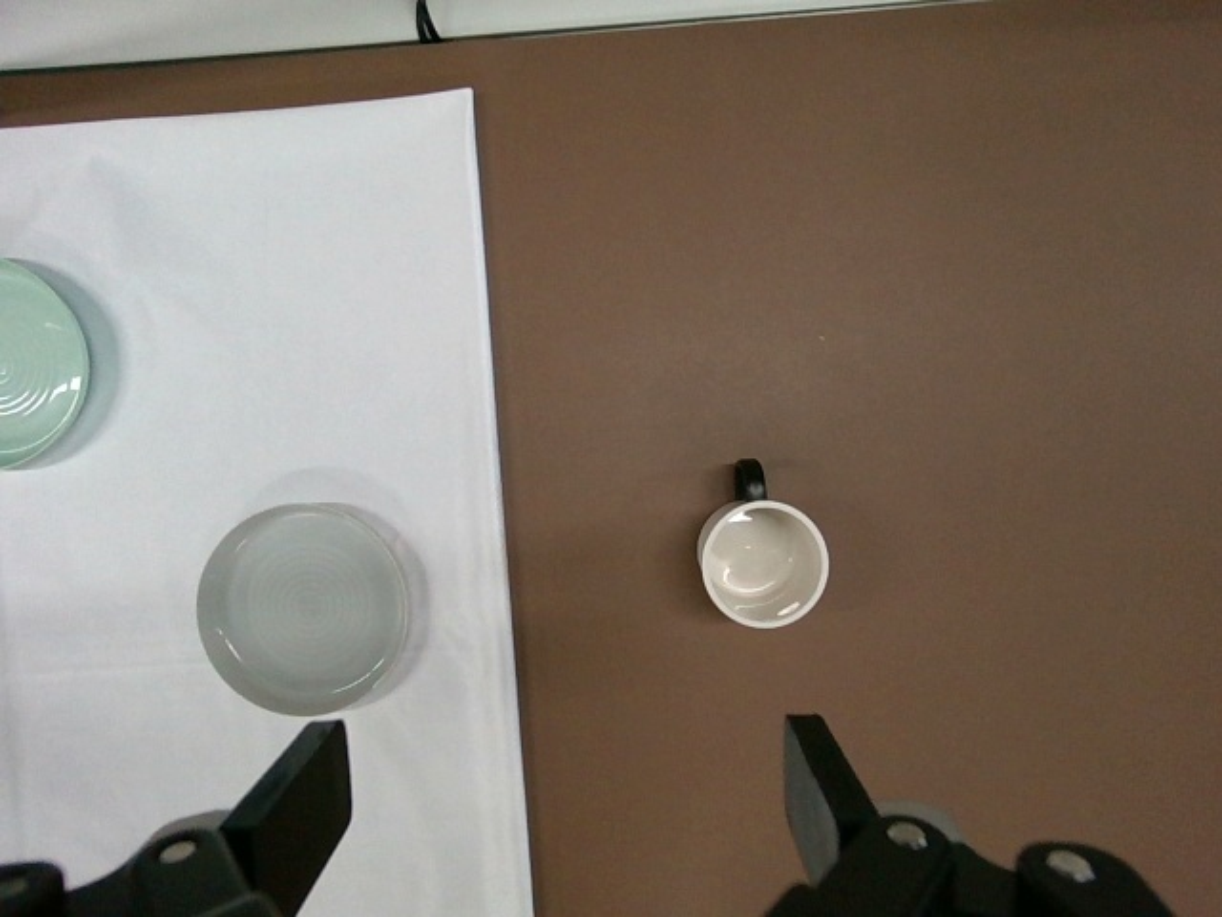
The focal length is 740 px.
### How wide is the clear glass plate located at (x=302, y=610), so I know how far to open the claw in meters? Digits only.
0.187

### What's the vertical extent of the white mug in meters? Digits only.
0.053

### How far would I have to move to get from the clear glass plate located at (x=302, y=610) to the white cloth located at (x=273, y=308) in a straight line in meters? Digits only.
0.267

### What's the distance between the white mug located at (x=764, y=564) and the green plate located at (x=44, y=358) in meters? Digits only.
0.655

